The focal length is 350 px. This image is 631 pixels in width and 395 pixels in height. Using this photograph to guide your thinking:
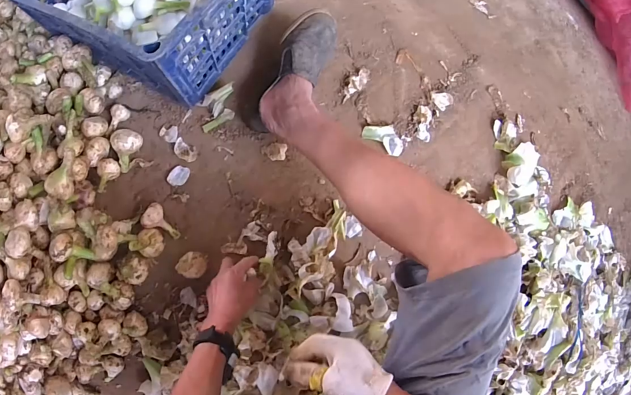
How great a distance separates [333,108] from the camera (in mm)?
674

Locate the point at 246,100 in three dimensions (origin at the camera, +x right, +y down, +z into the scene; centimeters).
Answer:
(-12.6, -18.9, 64.5)

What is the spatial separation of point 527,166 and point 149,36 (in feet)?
2.630

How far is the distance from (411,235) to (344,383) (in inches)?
7.80

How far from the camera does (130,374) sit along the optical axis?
604mm

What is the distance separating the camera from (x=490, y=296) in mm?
336

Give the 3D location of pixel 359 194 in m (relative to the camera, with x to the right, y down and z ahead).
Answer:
(0.060, -0.004, 0.472)

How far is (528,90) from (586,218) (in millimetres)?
359

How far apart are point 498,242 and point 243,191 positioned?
0.456 m

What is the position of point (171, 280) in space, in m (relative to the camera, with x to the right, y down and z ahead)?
(-0.276, 0.156, 0.620)

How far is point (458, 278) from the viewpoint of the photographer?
1.218ft

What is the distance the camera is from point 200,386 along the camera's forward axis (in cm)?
38.0

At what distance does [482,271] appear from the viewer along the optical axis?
1.125 ft

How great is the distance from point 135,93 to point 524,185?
2.777 feet

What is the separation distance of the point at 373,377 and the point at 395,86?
1.857 ft

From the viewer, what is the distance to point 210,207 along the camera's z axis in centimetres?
63.7

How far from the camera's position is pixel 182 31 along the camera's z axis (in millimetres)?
393

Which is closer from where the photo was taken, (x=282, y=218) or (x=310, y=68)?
(x=310, y=68)

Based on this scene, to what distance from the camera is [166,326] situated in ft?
1.997
